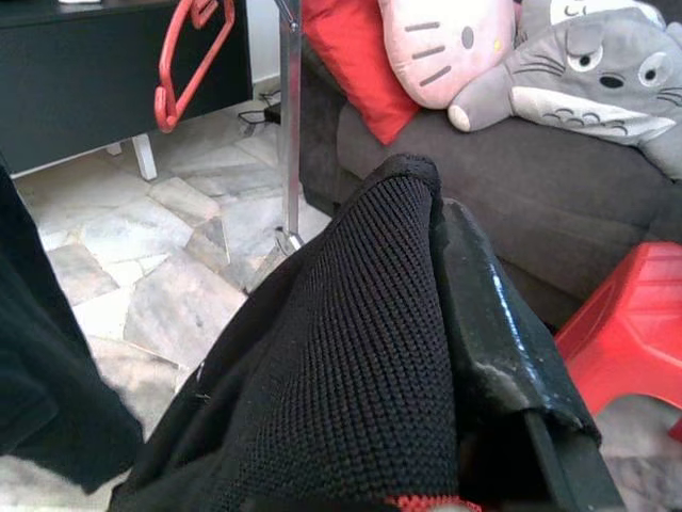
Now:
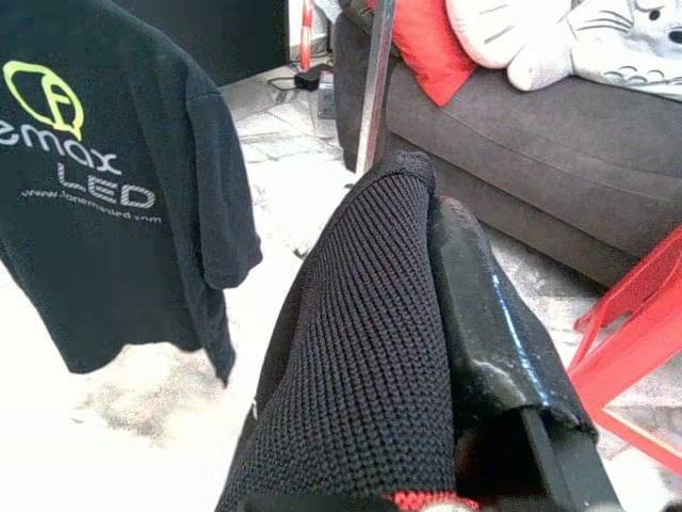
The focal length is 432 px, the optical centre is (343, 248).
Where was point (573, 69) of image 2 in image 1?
[513, 111]
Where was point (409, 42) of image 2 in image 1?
[352, 82]
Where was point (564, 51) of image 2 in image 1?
[502, 93]
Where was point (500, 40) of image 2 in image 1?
[438, 81]
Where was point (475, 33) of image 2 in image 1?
[414, 74]
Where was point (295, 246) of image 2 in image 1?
[244, 285]
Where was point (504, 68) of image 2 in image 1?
[445, 109]
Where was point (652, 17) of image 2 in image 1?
[583, 63]
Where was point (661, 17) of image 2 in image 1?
[591, 63]
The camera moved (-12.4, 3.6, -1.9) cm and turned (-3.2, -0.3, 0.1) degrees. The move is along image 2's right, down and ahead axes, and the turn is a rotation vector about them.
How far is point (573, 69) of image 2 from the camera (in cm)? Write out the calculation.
In image 1: (513, 111)
Lens distortion: small
With the camera's turn undone = (513, 111) rotated by (3.2, 0.3, -0.1) degrees = (519, 83)
Shift in x = 519 − 573 = -54 px
Pixels from centre = 519 − 343 = 176 px
Depth = (focal length × move right − pixels from centre × move ahead) / shift = (432 × (-12.4) − 176 × (-1.9)) / (-54) = (-5356.8 − (-334.4)) / (-54) = -5022.4 / (-54) = 93.0 cm
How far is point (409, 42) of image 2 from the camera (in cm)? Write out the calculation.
In image 1: (352, 82)
Lens distortion: small
With the camera's turn undone = (352, 82) rotated by (3.2, 0.3, -0.1) degrees = (354, 54)
Shift in x = 354 − 409 = -55 px
Pixels from centre = 354 − 343 = 11 px
Depth = (focal length × move right − pixels from centre × move ahead) / shift = (432 × (-12.4) − 11 × (-1.9)) / (-55) = (-5356.8 − (-20.9)) / (-55) = -5335.9 / (-55) = 97.0 cm
